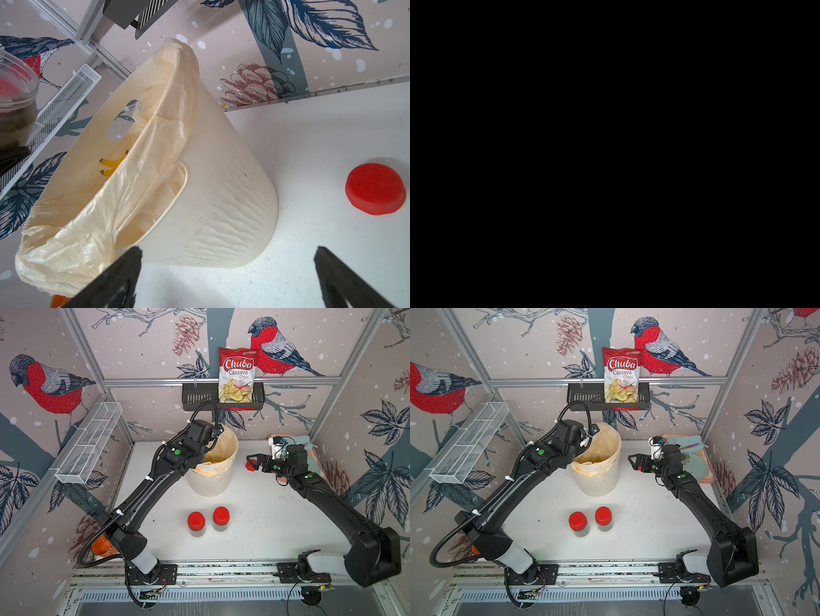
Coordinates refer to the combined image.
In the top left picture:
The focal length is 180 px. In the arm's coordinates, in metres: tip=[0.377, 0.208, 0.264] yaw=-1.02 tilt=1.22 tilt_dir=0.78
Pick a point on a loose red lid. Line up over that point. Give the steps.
Loose red lid: pixel (376, 188)
Spot straight below the gripper: (317, 292)
Gap right in the image ≈ 0.120 m
Gap up in the image ≈ 0.107 m
Image right, in the arm's axes = (cos(yaw), sin(yaw)) = (cos(-1.02), sin(-1.02)) = (0.523, -0.852)
Image up, in the arm's axes = (-sin(yaw), cos(yaw)) = (0.852, 0.523)
Move = gap right * image right + gap up * image up = 0.120 * (0.523, -0.852) + 0.107 * (0.852, 0.523) = (0.154, -0.046) m
Target = tip + move = (0.377, 0.208) + (0.154, -0.046) = (0.531, 0.162) m
Length of the move = sqrt(0.154^2 + (-0.046)^2) = 0.161 m
Already lined up (within 0.02 m)? 0.161 >= 0.02, so no
